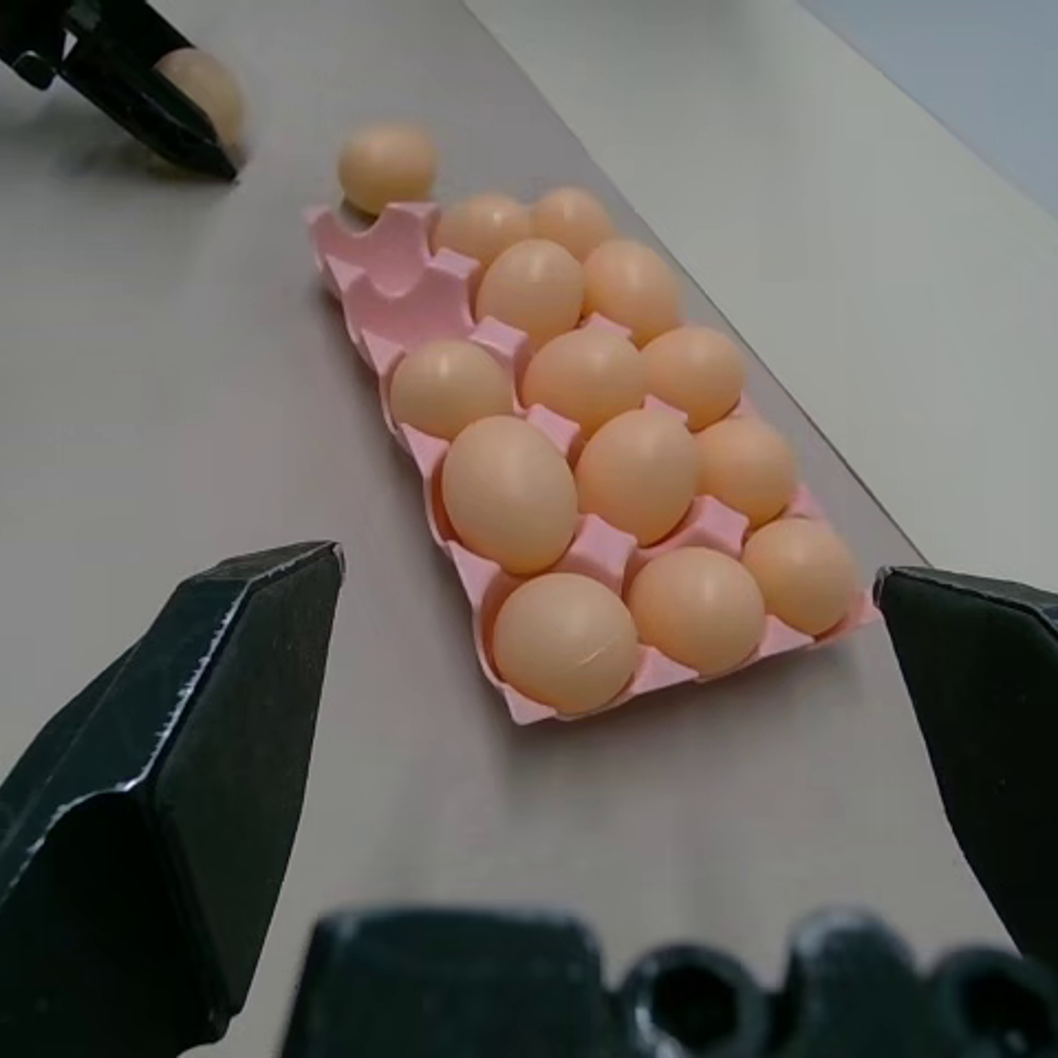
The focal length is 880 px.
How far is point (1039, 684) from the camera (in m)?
0.072
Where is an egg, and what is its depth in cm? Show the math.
Position in the image: (560, 638)
Opposite edges: (500, 608), (630, 673)
Size in the image = sqrt((630 - 500)^2 + (673 - 608)^2) = 145 px
Real size ≈ 3.9 cm
Distance = focal length * real size / size in the image = 880 * 3.9 / 145 = 23.7 cm
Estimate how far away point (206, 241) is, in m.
0.349
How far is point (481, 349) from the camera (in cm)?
28.6
